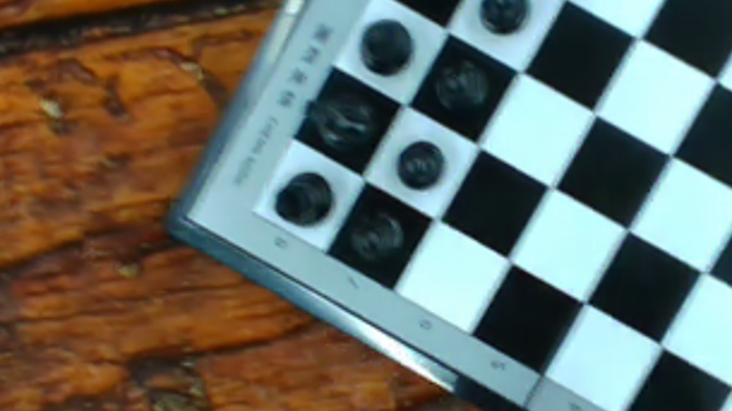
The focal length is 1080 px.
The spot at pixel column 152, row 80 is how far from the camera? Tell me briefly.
I'd estimate 315mm.
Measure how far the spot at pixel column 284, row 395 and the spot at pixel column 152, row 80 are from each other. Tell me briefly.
Estimated: 97mm.
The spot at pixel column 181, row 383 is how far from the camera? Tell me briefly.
That's 316mm.
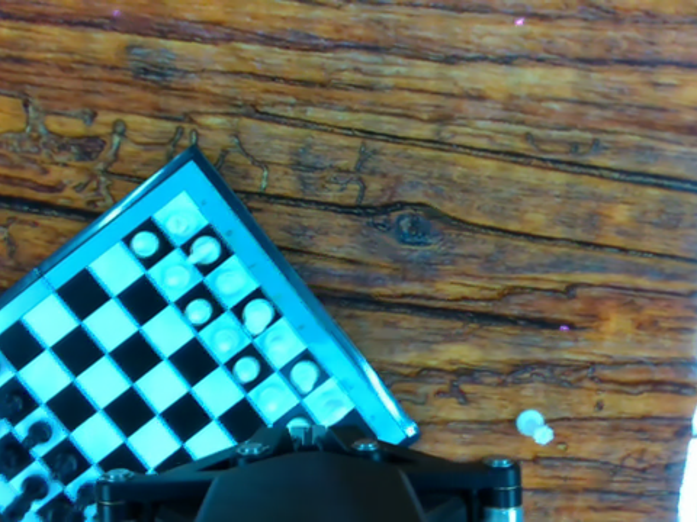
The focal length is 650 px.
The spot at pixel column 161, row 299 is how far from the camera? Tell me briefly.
I'd estimate 362mm.
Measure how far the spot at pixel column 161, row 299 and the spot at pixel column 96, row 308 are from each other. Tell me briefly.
Estimated: 36mm.
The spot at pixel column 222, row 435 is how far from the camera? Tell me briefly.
That's 373mm.
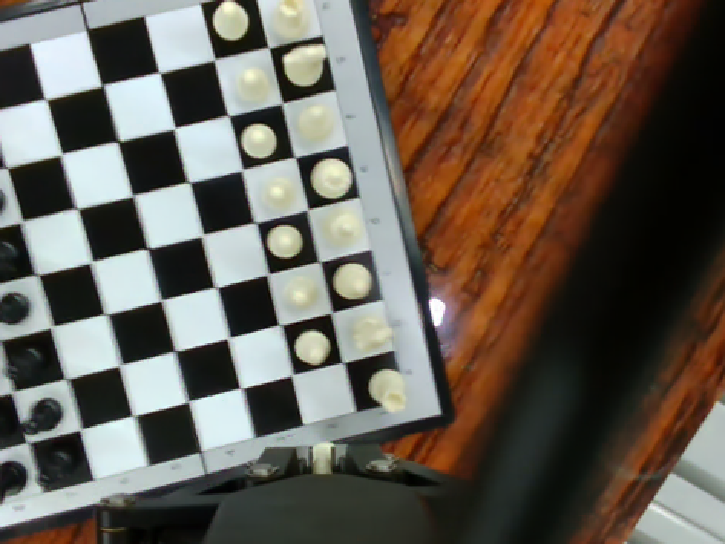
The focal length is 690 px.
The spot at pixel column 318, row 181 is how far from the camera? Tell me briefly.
I'd estimate 284mm.
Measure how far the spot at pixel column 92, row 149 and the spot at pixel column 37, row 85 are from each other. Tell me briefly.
Estimated: 33mm.
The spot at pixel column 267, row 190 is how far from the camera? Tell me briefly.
That's 282mm.
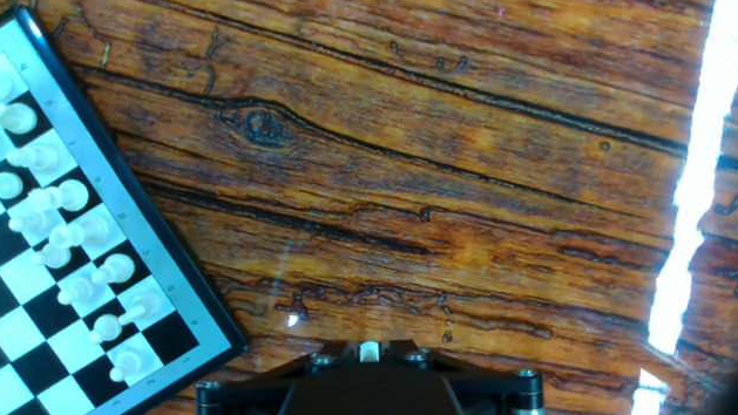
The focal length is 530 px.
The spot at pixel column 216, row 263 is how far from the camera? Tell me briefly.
I'd estimate 300mm.
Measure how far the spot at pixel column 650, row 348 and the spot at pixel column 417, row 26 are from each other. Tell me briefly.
Estimated: 231mm.
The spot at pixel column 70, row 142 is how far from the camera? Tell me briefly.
That's 276mm.
